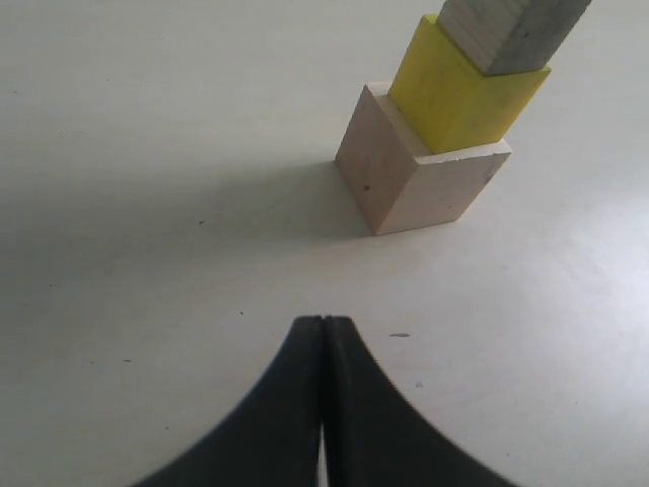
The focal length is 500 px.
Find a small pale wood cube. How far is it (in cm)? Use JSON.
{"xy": [407, 188], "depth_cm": 32.7}
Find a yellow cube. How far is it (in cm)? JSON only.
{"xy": [458, 109], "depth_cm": 29.2}
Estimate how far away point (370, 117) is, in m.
0.347
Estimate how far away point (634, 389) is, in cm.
35.0
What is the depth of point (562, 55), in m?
0.623
